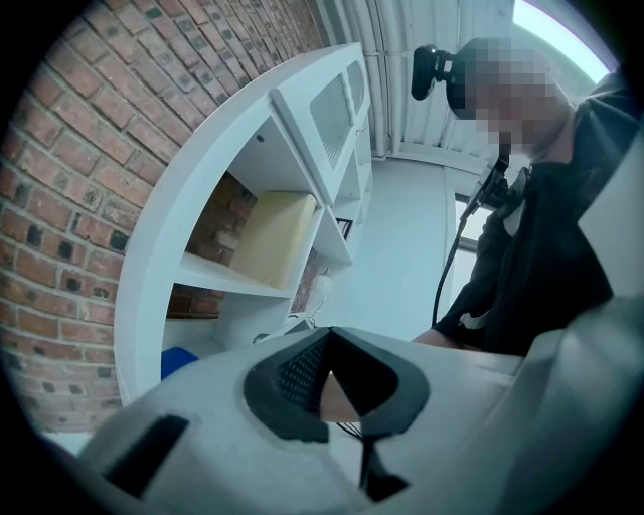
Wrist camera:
Question: The spot at (274,233) or the spot at (404,164): which one is nearer the camera?
a. the spot at (274,233) b. the spot at (404,164)
Answer: a

Question: Taking depth into account, what's the distance between the spot at (334,164) and the spot at (274,233)?
a. 0.25m b. 0.74m c. 1.28m d. 0.43m
Answer: a

Question: Ranking the spot at (411,266) and the spot at (334,164) by distance from the camera, which comes out farther?
a. the spot at (334,164) b. the spot at (411,266)
Answer: b

Question: Work out whether the spot at (249,314) or the spot at (389,166) is the more distant one.
a. the spot at (249,314) b. the spot at (389,166)
Answer: b

Question: Along the viewing direction, how far away is the spot at (410,175)?
a. 2.87m b. 1.48m
Answer: b

